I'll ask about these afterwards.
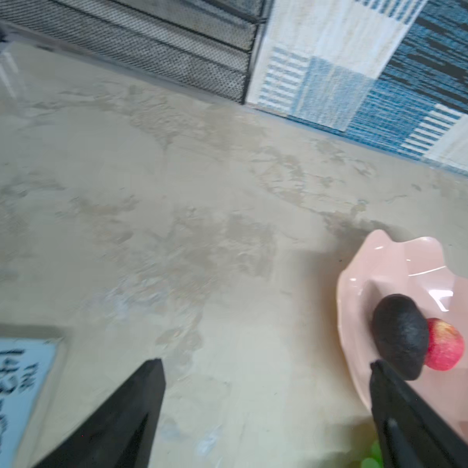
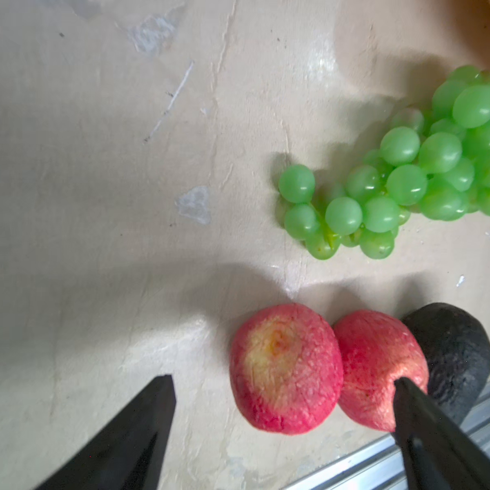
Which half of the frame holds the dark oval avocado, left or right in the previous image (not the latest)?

right

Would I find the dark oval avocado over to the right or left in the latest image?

right

